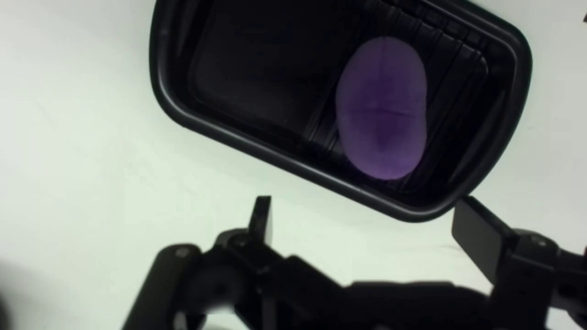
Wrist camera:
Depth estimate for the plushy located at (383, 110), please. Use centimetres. 19.3 cm
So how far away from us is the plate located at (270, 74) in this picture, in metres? 0.252 m
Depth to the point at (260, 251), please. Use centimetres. 11.0 cm
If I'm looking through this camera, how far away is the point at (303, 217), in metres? 0.284 m
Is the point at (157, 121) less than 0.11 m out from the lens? No
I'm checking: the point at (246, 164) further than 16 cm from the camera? Yes
